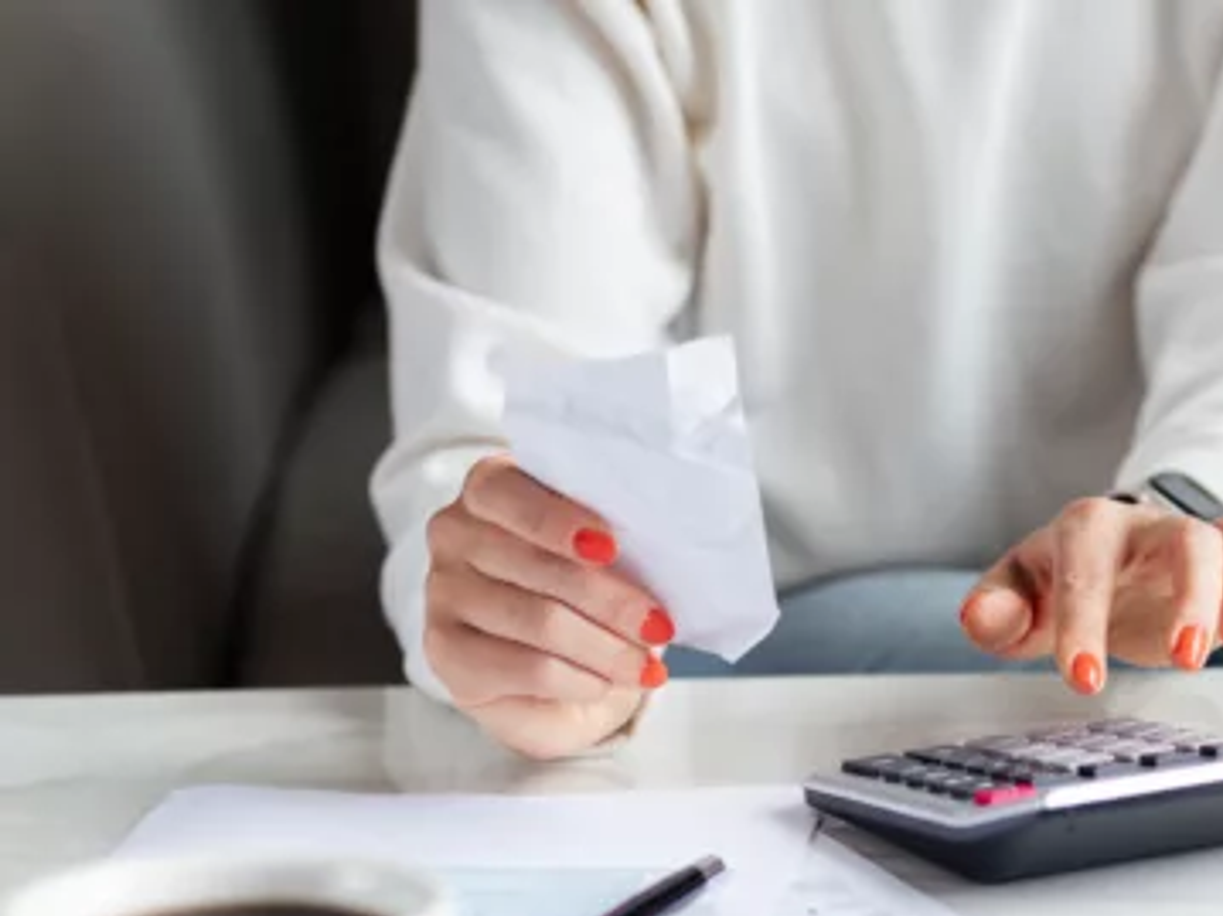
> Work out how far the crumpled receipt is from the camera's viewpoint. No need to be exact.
1.3 meters
